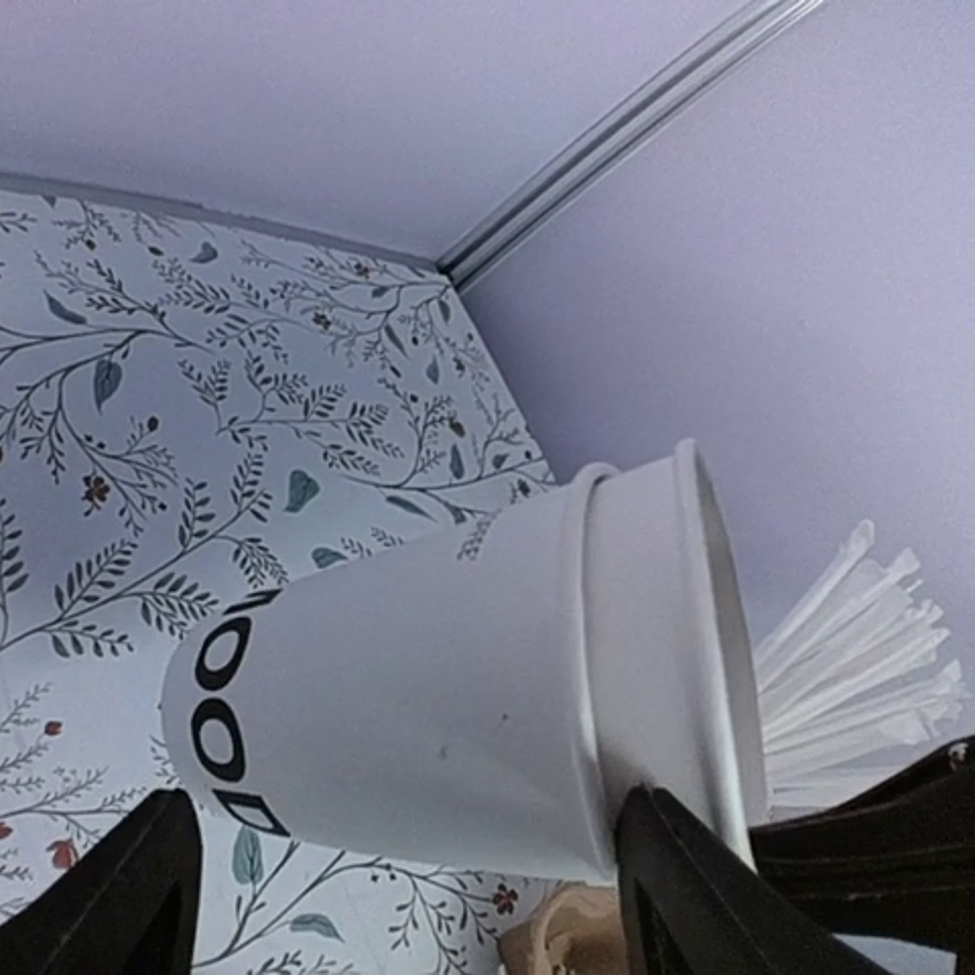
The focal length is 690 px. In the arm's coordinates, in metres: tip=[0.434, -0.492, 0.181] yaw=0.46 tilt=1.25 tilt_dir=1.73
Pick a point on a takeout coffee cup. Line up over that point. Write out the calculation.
Takeout coffee cup: pixel (413, 711)
Going straight down, the gripper lands at: (67, 868)
Offset right in the picture ≈ 0.006 m
Offset up in the picture ≈ 0.021 m
Picture right, in the arm's axes = (cos(yaw), sin(yaw)) = (cos(0.46), sin(0.46)) = (0.896, 0.444)
Picture up, in the arm's axes = (-sin(yaw), cos(yaw)) = (-0.444, 0.896)
Move = offset right × picture right + offset up × picture up = 0.006 × (0.896, 0.444) + 0.021 × (-0.444, 0.896) = (-0.004, 0.021) m
Goal = tip + move = (0.434, -0.492) + (-0.004, 0.021) = (0.430, -0.471) m
Distance to move = √((-0.004)² + 0.021²) = 0.021 m
Lined up before moving (within 0.02 m)? 0.021 ≥ 0.02, so no
